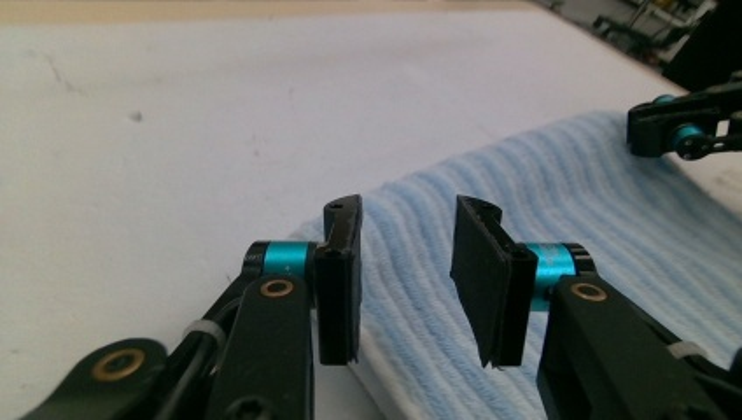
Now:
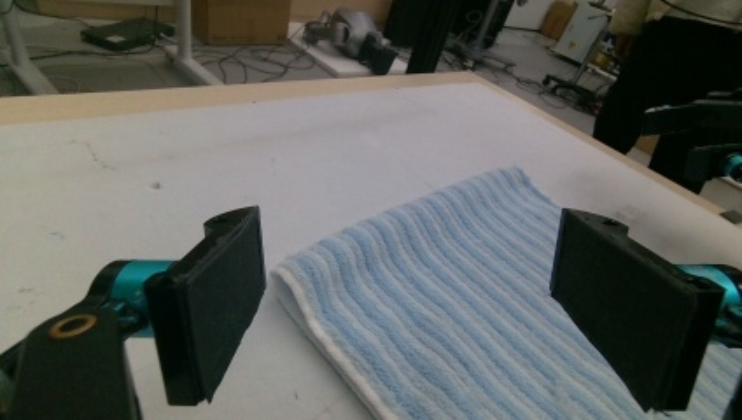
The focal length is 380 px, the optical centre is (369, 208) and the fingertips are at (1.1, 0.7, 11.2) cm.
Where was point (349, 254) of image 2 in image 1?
[395, 215]
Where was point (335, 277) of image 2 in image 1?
[376, 244]
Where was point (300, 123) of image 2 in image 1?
[326, 46]
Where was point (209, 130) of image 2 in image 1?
[210, 49]
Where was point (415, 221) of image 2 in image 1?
[483, 174]
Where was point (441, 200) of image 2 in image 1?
[517, 149]
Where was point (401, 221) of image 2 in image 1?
[465, 174]
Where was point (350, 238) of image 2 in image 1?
[397, 197]
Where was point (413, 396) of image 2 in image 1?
out of view
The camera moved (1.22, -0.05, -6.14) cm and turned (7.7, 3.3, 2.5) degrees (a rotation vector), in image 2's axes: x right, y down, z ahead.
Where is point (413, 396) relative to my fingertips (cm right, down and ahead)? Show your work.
Same point in image 1: out of view, so can't triangulate
Depth by eye ~ 17.4 cm
Right of the camera = (x - centre x) * depth / focal length = (413 - 369) * 17.4 / 380 = 2.0 cm
Down from the camera = (y - centre y) * depth / focal length = (396 - 208) * 17.4 / 380 = 8.6 cm
From the fingertips = (right, down, depth) - fingertips = (2.0, 8.6, 17.4) - (1.1, 0.7, 11.2) = (0.9, 7.9, 6.2) cm
Is that point where the fingertips would close? no
